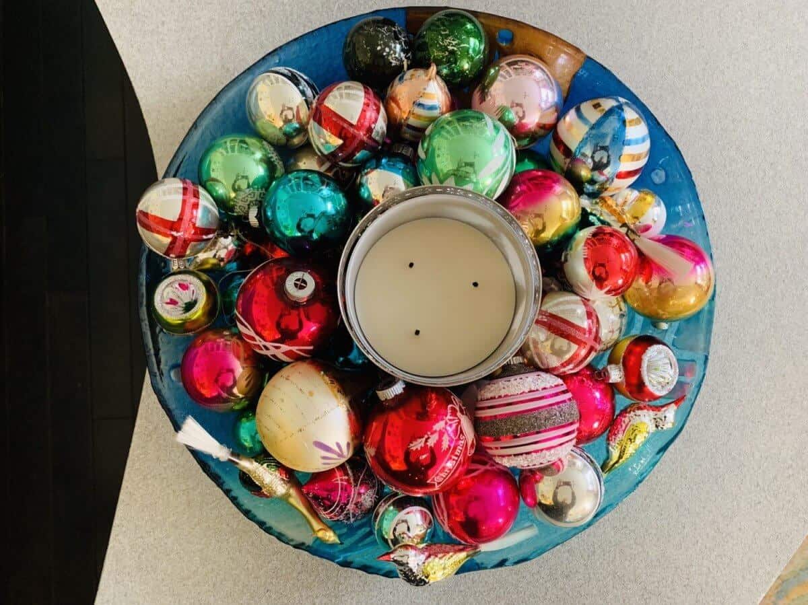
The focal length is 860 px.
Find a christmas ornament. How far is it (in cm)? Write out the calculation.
Location: (258, 476)
Opposite edges: (182, 424), (338, 539)
Span in the image = sqrt((338 - 182)**2 + (539 - 424)**2) = 194 px
Actual span ~ 12.5 cm
Distance = focal length * actual span / span in the image = 860 * 12.5 / 194 = 55.4 cm
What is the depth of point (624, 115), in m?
0.555
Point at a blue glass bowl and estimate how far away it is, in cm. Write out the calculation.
Location: (324, 73)
Opposite edges: (147, 347), (708, 242)
Span in the image = sqrt((708 - 147)**2 + (347 - 242)**2) = 571 px
Actual span ~ 40.2 cm
Distance = focal length * actual span / span in the image = 860 * 40.2 / 571 = 60.5 cm
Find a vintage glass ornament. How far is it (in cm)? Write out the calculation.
Location: (310, 416)
Opposite edges: (310, 359), (310, 472)
Span in the image = 472 - 359 = 113 px
Actual span ~ 6.9 cm
Distance = focal length * actual span / span in the image = 860 * 6.9 / 113 = 52.5 cm
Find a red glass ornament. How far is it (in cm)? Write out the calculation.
Location: (419, 439)
Opposite edges: (396, 382), (438, 492)
Span in the image = sqrt((438 - 396)**2 + (492 - 382)**2) = 118 px
Actual span ~ 7.1 cm
Distance = focal length * actual span / span in the image = 860 * 7.1 / 118 = 51.7 cm
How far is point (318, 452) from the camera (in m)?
0.527
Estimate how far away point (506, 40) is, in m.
0.605
